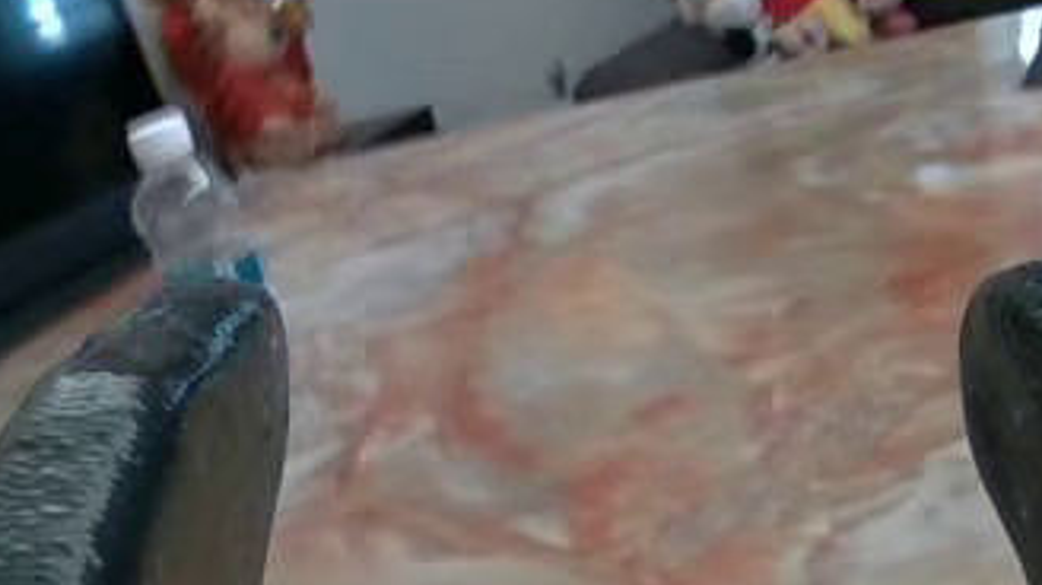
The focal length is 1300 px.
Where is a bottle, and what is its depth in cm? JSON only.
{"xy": [189, 211], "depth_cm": 63.3}
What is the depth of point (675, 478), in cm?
43.6
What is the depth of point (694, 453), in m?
0.447
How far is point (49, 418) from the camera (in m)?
0.070
